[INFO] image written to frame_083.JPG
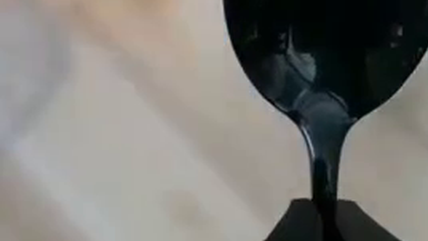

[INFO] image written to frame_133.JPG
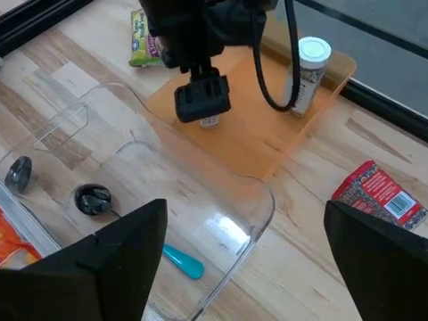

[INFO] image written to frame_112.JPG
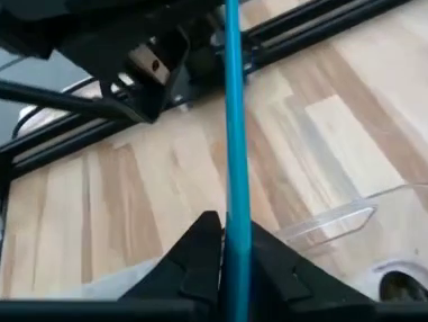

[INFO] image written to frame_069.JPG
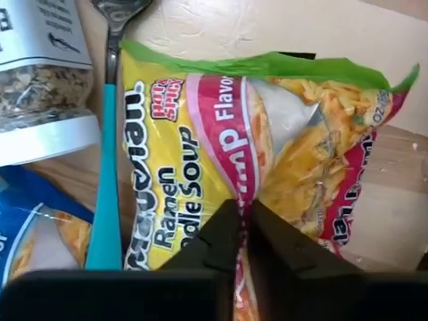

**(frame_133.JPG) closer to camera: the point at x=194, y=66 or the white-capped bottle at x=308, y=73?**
The point at x=194, y=66.

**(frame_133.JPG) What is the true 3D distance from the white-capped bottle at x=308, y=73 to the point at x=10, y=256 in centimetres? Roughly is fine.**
approx 39 centimeters

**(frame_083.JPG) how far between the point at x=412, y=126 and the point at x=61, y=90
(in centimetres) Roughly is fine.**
17 centimeters

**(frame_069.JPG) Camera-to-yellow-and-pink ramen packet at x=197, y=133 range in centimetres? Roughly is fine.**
Approximately 10 centimeters.

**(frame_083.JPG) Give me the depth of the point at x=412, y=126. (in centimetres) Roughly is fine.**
Its depth is about 22 centimeters.

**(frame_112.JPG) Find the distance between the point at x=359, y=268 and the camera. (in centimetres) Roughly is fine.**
Roughly 34 centimeters.

